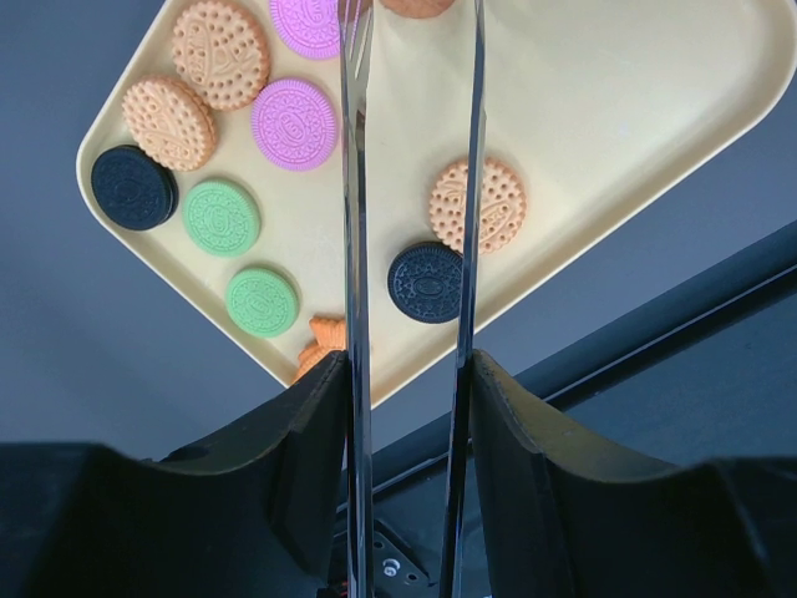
Prompt: gripper pushed 30 centimetres where it points... still short of the brown round cookie at pixel 502,189? Answer yes or no.
Response: no

Prompt: how far left-right is the brown round cookie at pixel 502,189 relative to the hand
Measure in centimeters.
Response: 4.5 centimetres right or so.

